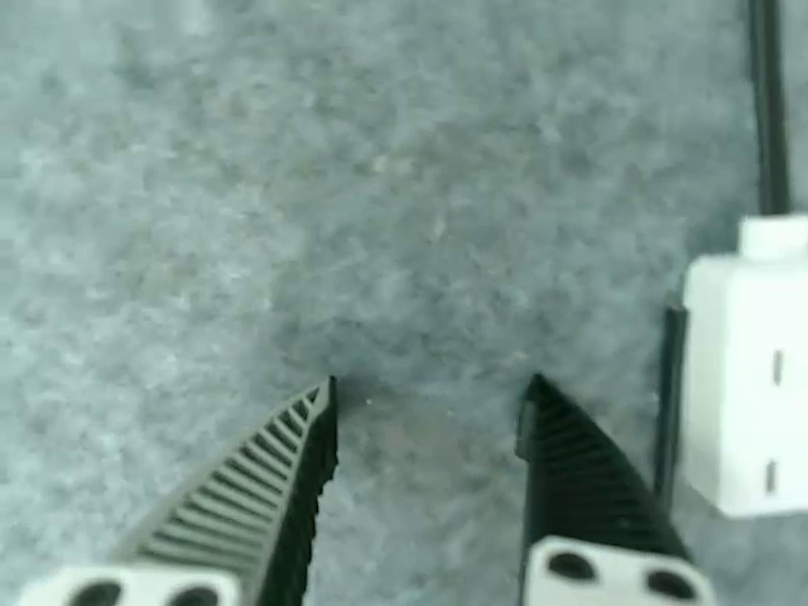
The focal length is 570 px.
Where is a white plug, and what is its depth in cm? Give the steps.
Position in the image: (745, 373)
Endpoints: (744, 221), (744, 515)
Apparent span = 515 − 221 = 294 px
Physical span ≈ 5.5 cm
Distance from the camera = focal length × physical span / apparent span = 570 × 5.5 / 294 = 10.7 cm
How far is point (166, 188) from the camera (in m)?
0.11
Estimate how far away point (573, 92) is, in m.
0.10
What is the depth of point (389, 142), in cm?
10.6
